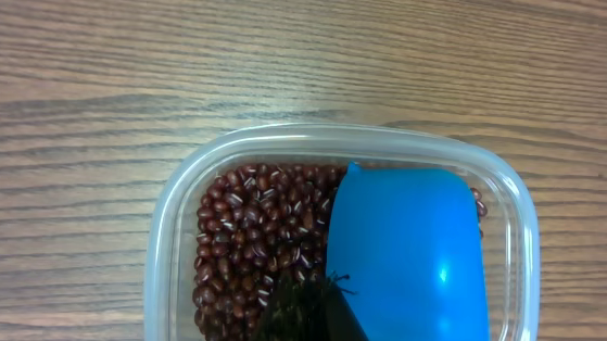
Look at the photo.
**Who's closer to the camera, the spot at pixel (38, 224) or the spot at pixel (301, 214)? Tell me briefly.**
the spot at pixel (301, 214)

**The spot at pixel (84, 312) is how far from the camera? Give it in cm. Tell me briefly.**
About 18.9 centimeters from the camera.

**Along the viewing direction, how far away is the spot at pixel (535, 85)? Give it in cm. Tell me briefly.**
22.9 centimeters from the camera.

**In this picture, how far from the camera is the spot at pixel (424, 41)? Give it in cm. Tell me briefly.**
21.9 centimeters or so.

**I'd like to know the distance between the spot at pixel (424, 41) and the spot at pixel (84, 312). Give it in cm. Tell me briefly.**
They're about 24.9 centimeters apart.

